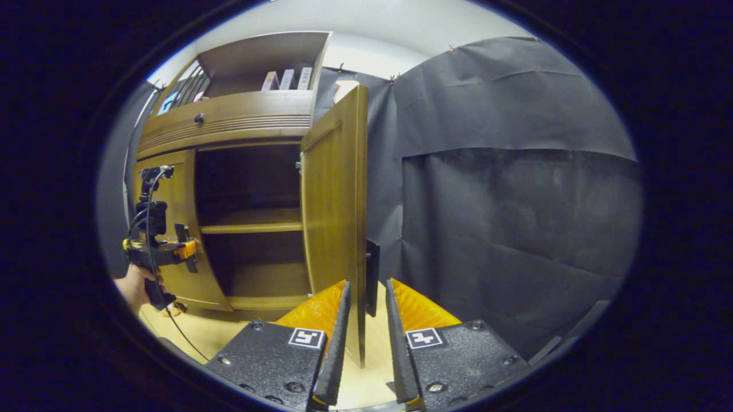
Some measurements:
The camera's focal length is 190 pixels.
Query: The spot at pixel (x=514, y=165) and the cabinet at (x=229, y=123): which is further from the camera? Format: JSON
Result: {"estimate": "spot at pixel (x=514, y=165)"}
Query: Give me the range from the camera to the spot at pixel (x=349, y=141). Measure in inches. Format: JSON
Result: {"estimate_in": 5.9}
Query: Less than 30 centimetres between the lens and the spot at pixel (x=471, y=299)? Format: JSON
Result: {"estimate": false}
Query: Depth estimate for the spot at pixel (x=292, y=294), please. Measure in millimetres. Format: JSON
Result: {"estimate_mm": 519}
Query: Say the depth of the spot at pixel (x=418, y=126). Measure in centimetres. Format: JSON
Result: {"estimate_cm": 101.6}
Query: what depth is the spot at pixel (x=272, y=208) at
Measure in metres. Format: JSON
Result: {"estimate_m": 0.637}
